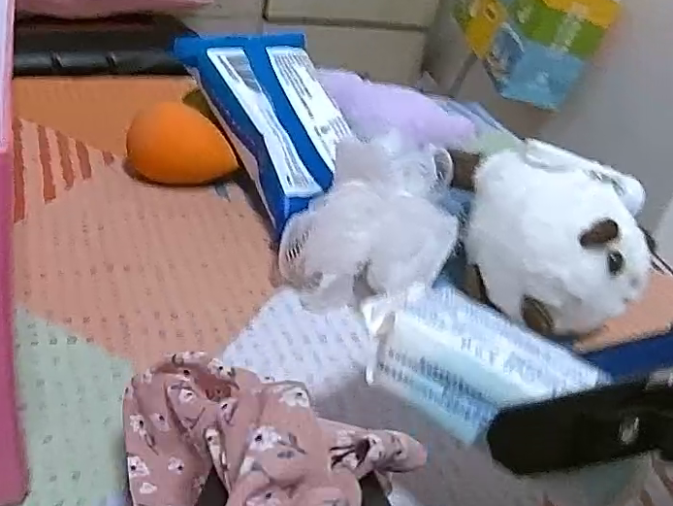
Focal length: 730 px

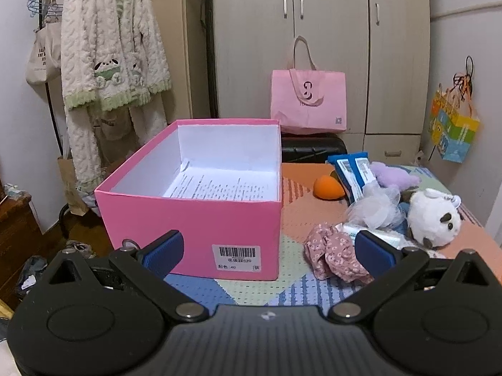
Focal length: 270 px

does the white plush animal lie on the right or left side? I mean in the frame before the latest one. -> Right.
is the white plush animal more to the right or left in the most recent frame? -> Right.
